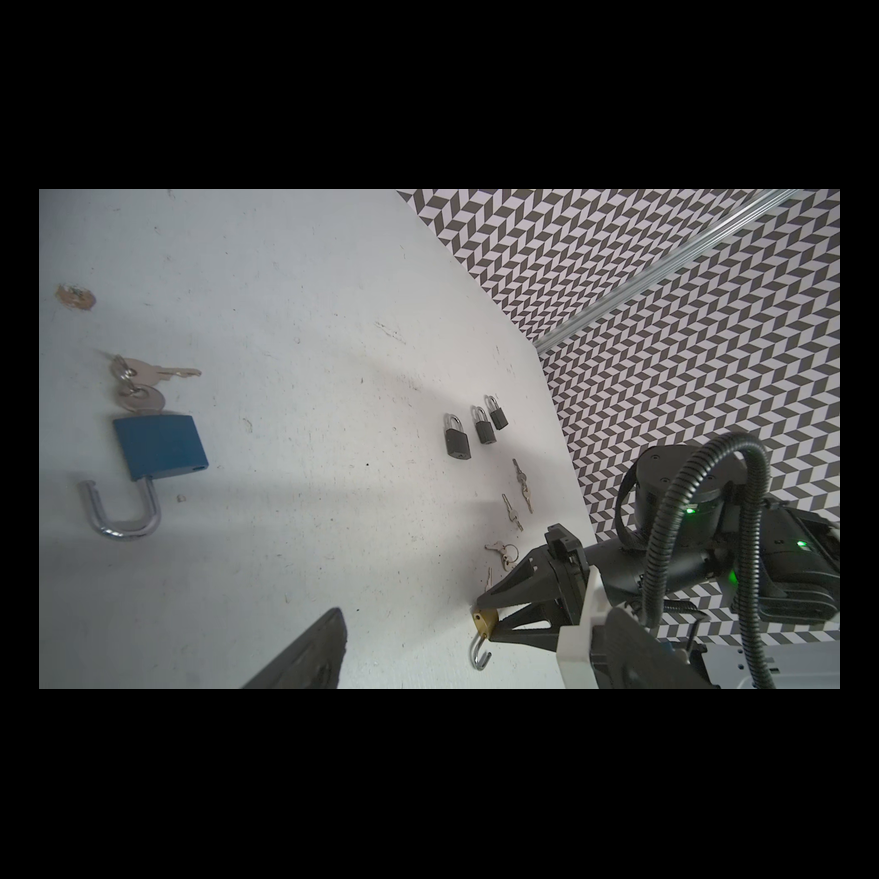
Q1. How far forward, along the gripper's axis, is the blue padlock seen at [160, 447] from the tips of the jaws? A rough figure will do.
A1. 54 mm

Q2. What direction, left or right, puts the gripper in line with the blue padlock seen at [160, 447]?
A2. Left

